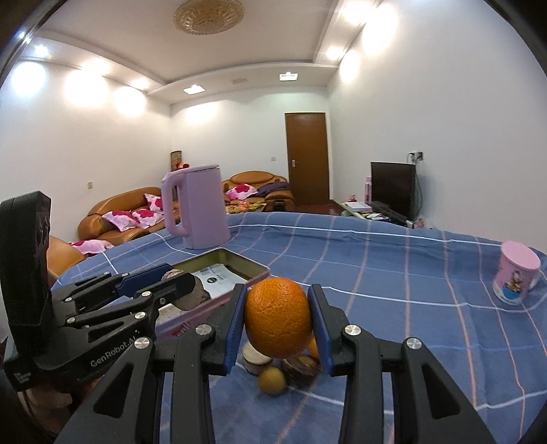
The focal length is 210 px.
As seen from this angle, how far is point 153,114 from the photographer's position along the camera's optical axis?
3.230 m

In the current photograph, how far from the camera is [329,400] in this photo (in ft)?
0.476

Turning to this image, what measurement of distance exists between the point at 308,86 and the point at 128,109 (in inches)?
145.32

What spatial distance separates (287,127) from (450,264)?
444.3cm

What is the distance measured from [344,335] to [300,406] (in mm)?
136

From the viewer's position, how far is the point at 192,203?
1.635 feet

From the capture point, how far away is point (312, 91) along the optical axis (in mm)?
3801

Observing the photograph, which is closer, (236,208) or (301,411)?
(301,411)

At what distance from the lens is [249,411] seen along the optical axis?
0.139m

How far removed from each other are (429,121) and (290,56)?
281.3 centimetres

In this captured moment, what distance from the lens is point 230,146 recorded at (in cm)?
416.6

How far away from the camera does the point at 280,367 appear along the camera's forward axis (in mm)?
171

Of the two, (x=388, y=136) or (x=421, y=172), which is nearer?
(x=421, y=172)

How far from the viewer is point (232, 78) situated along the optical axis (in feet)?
10.456

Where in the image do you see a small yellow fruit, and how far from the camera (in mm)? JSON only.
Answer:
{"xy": [271, 380], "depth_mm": 158}

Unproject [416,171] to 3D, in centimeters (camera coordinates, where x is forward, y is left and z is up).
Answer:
(141.5, -117.7, 52.9)

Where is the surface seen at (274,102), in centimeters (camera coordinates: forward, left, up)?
(390.2, 2.8, 286.0)

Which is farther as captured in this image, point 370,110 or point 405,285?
point 370,110
